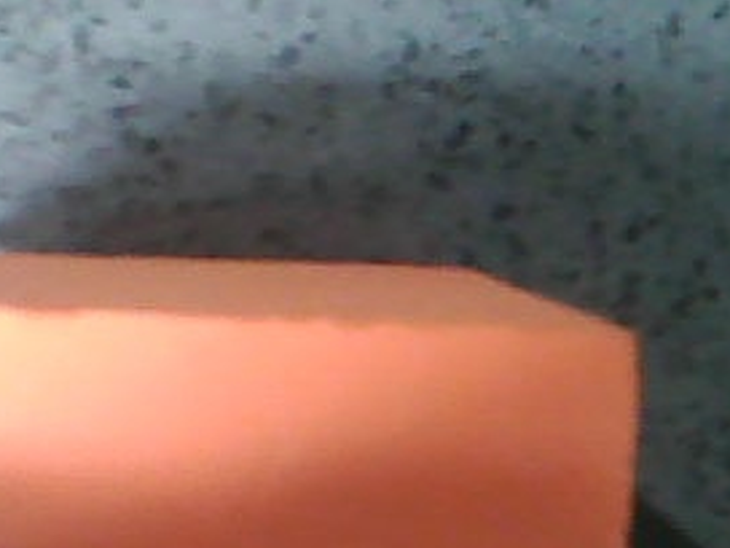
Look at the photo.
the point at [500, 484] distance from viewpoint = 9.0 cm.
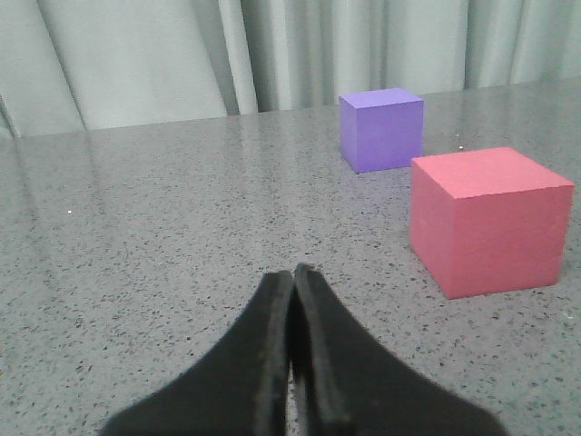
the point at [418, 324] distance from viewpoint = 21.9 cm.
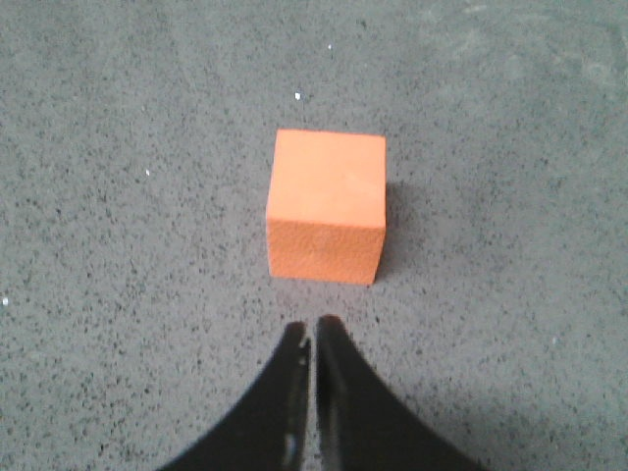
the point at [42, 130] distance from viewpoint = 34.1 cm.
